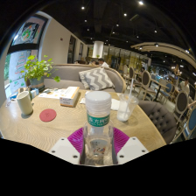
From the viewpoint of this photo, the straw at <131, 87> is thirty centimetres away.
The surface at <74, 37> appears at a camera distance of three hundred sixteen centimetres.
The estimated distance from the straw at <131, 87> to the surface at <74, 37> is four hundred sixty-three centimetres.
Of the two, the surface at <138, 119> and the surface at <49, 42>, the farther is the surface at <49, 42>.
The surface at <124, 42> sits four hundred thirty-five centimetres from the camera.
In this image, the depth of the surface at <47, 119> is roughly twenty-six centimetres.
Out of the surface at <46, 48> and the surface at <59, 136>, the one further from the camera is the surface at <46, 48>.
